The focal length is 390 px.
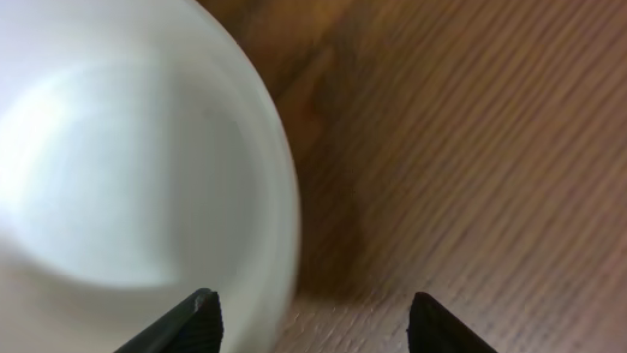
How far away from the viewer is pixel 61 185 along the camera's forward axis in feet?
0.423

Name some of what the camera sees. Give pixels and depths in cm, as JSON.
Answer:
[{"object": "white cup", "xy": [87, 173], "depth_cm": 12.9}]

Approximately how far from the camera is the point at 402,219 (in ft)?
0.407

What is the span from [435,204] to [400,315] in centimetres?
3.7

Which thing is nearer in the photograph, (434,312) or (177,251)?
(434,312)

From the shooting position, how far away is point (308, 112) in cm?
12.9

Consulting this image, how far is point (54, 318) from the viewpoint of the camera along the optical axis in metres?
0.122

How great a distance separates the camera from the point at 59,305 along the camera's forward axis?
12.4 cm

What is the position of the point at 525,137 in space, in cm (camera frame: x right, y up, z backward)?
(6.6, 1.2, -12.2)

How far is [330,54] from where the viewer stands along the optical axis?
12.8 centimetres

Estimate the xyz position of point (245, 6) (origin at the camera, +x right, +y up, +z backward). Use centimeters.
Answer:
(-2.3, 5.7, -13.2)

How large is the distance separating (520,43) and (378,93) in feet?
0.153

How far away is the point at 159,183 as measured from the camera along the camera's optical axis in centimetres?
12.8

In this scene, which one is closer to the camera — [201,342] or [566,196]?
[201,342]

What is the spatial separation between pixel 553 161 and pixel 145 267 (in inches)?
5.29

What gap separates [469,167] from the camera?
0.403 ft

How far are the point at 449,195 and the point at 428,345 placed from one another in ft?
0.183
